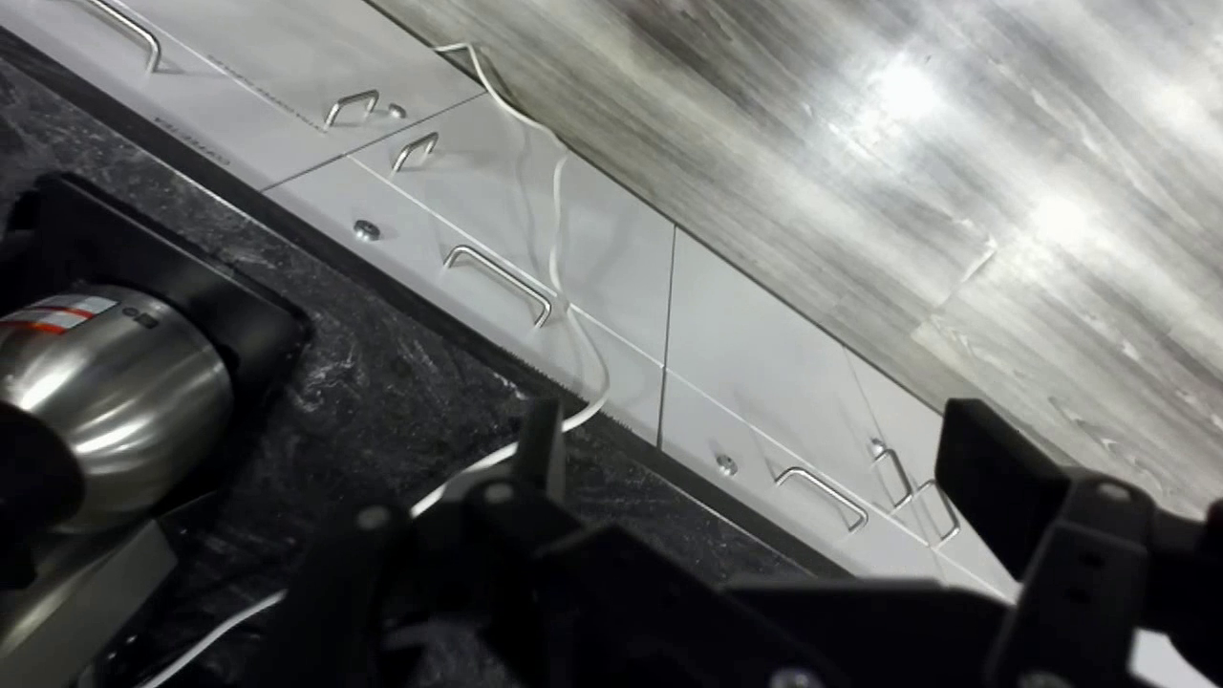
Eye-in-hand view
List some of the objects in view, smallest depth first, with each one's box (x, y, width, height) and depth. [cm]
- white cabinet: [0, 0, 326, 187]; 60.6 cm
- white cabinet: [268, 158, 394, 284]; 64.9 cm
- white cabinet: [661, 373, 281, 206]; 74.6 cm
- white cabinet: [122, 0, 360, 172]; 93.0 cm
- white cabinet: [354, 96, 321, 266]; 95.1 cm
- white cabinet: [667, 232, 245, 281]; 106.1 cm
- white cabinet: [846, 351, 173, 245]; 127.6 cm

